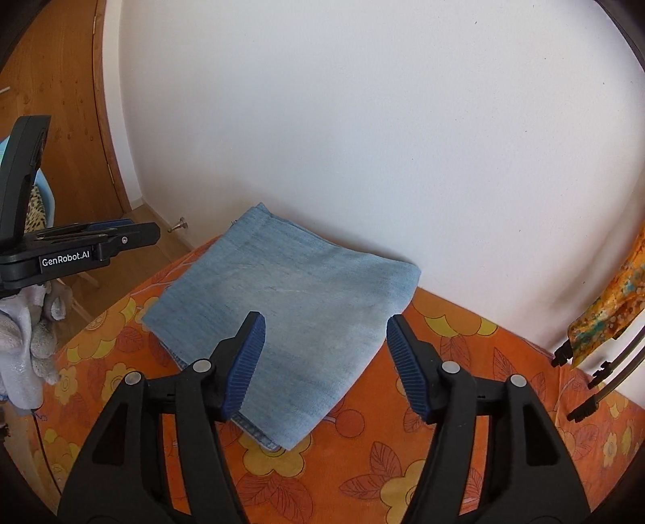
Which is further into the scene, the point at (279, 267) or the point at (332, 433)?
point at (279, 267)

From where this photo was taken, how far away is the point at (283, 224) (meters)?
0.34

Can you tell how far the point at (202, 95) is from the camera (meters)?
0.39

I'm wondering how far the point at (233, 188) is from the point at (202, 95). Measure in meters.
0.22

Give an estimate of the distance between the point at (234, 291) and the point at (283, 224). Measure in meters.
0.12

